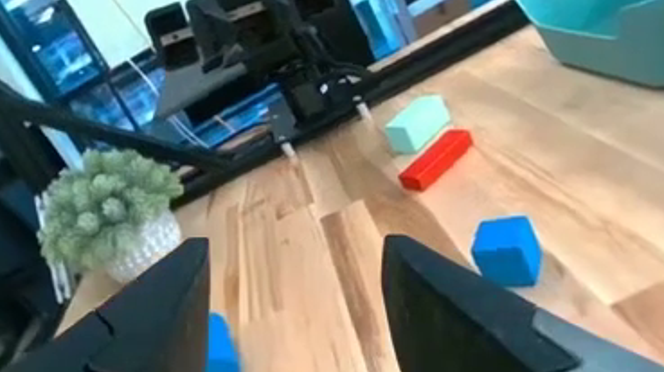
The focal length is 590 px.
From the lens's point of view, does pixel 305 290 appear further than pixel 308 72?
No

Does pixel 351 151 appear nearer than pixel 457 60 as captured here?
Yes

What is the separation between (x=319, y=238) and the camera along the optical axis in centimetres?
52.7

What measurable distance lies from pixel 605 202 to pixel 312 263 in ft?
0.72

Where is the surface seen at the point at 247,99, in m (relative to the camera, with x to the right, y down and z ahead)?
(-0.164, -0.166, 1.105)

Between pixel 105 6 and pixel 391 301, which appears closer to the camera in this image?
pixel 391 301

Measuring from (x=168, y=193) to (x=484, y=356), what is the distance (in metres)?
0.56

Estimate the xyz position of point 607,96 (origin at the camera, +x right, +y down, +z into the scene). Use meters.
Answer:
(0.226, -0.076, 0.518)

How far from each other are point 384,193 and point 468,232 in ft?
0.41

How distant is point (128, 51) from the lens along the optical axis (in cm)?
315.4

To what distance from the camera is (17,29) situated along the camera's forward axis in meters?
3.14

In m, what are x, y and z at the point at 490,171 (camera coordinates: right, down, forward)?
(0.126, -0.012, 0.497)

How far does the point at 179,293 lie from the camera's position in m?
0.08

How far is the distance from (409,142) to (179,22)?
0.918 feet

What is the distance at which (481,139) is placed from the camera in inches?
21.79

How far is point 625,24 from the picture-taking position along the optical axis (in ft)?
1.49

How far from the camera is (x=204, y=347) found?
3.76 inches

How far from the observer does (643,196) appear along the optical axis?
39.1 centimetres

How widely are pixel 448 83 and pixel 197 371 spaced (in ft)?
2.14

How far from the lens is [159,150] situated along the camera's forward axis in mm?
738

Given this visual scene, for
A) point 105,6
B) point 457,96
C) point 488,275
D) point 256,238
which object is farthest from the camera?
point 105,6

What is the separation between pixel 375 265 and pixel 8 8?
11.245ft

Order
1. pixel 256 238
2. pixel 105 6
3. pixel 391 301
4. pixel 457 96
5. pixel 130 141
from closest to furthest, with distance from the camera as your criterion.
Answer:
pixel 391 301 → pixel 256 238 → pixel 457 96 → pixel 130 141 → pixel 105 6
